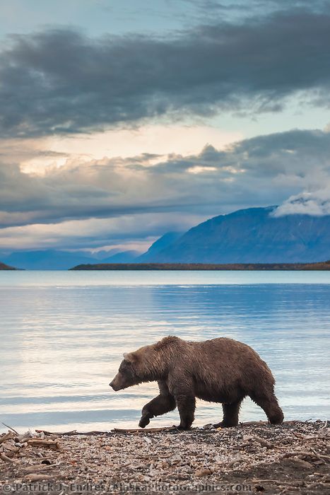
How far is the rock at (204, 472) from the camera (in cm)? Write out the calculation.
Opposite edges: (195, 474), (212, 470)
Real size: about 22.3 cm
Size in pixels = sqrt((212 - 195)^2 + (474 - 470)^2) = 17 px
Focal length: about 680 px
Distance = focal length * real size / size in pixels = 680 * 22.3 / 17 = 892.0 cm
